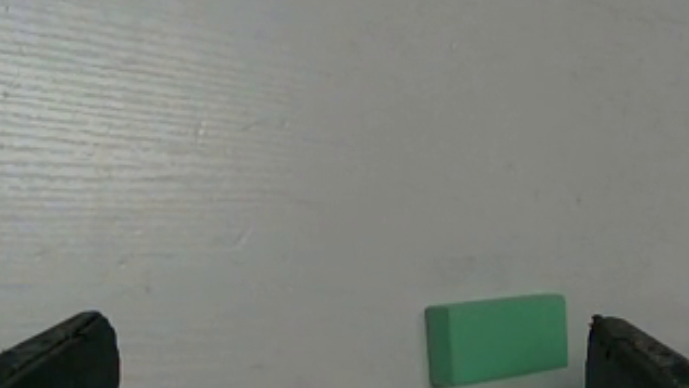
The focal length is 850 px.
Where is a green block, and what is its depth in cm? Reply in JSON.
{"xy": [497, 341], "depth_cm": 33.0}
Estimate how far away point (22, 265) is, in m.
0.253
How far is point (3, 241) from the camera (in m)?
0.251
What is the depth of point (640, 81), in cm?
39.9
